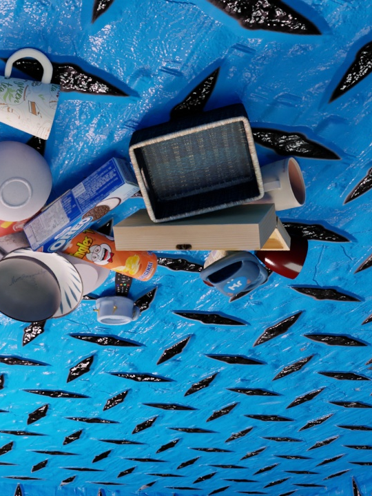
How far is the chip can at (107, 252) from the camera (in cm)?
126.0
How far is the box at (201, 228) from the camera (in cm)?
111.7
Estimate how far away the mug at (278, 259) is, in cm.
129.0
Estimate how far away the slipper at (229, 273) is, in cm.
125.9
